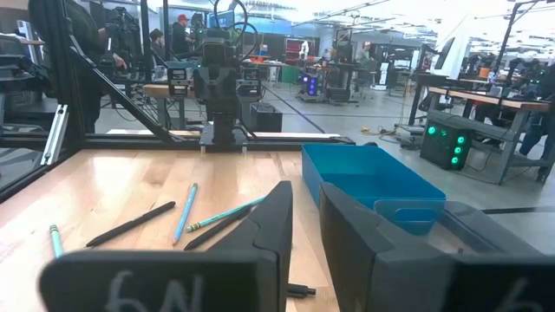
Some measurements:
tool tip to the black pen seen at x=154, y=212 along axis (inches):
11.1
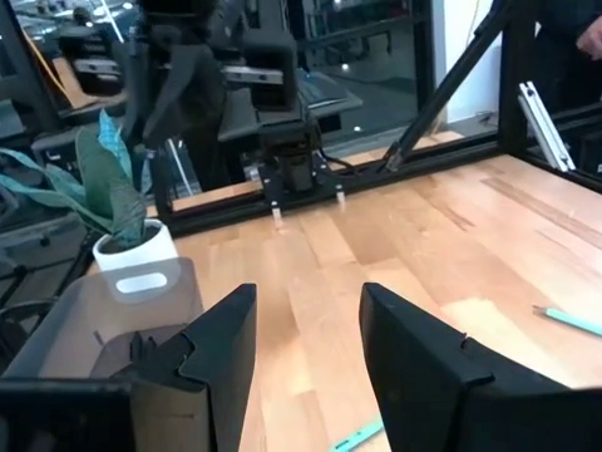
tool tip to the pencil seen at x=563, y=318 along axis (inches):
8.2
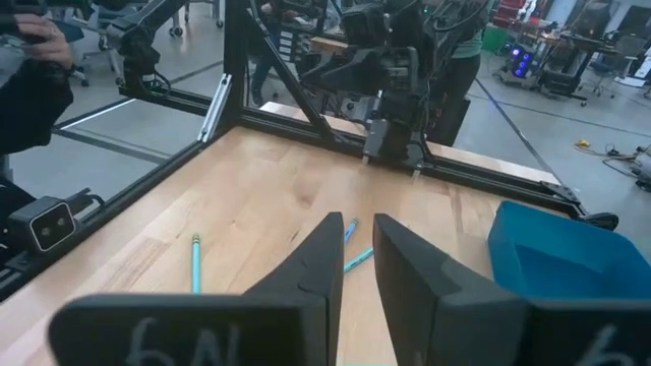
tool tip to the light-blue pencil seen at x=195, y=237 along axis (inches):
10.8
